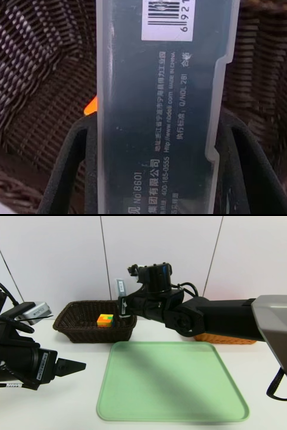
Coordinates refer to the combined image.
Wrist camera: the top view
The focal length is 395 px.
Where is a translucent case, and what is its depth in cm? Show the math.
Location: (165, 104)
Edges: (99, 109), (219, 109)
Size in pixels = 219 - 99 = 120 px
Physical size ≈ 3.1 cm
Distance from the camera = focal length · physical size / size in pixels = 395 · 3.1 / 120 = 10.2 cm
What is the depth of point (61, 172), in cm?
9.3
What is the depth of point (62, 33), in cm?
39.7
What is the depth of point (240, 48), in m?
0.290
